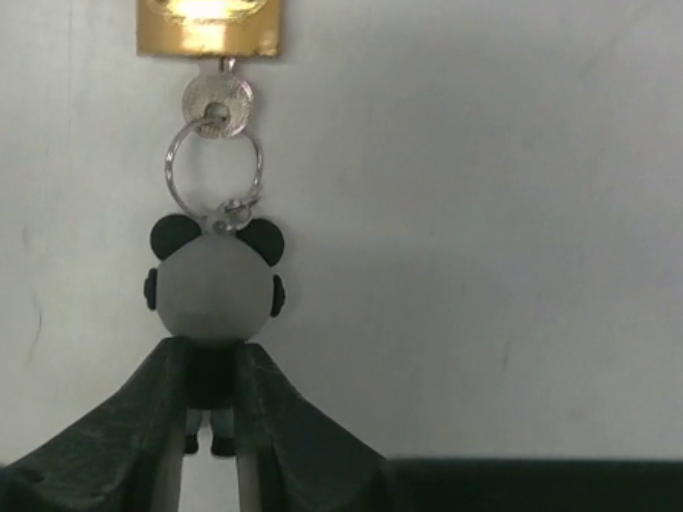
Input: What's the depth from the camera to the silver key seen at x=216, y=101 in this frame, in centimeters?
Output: 14.5
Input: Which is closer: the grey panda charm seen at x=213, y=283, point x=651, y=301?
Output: grey panda charm seen at x=213, y=283
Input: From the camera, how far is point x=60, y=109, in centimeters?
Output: 14.4
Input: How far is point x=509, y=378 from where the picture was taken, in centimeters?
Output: 16.6
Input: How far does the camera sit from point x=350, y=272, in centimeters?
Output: 15.7
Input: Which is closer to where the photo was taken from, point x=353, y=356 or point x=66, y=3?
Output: point x=66, y=3
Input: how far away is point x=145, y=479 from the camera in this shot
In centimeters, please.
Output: 7.2
